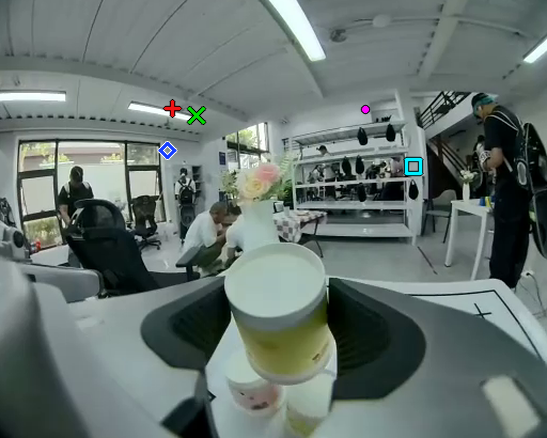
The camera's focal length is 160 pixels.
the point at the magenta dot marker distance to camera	575 cm
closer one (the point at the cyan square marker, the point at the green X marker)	the point at the cyan square marker
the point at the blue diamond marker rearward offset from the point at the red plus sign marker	120 cm
